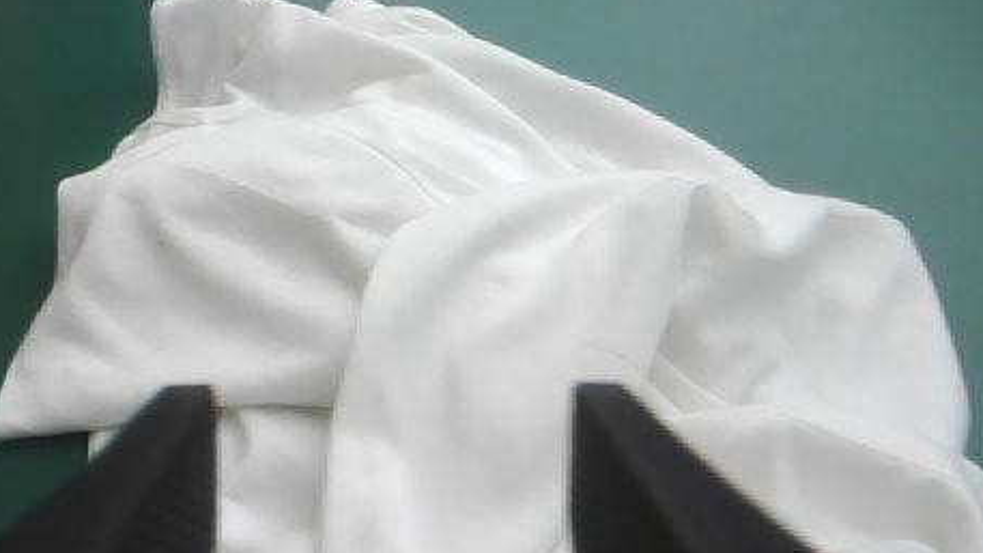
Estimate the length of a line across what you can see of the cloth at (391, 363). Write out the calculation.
Actual size ≈ 31.0 cm
Edge pixels: (11, 363), (956, 363)
Size in pixels = 956 - 11 = 945 px
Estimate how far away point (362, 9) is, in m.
0.54
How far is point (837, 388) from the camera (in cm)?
32.0
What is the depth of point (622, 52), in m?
0.53
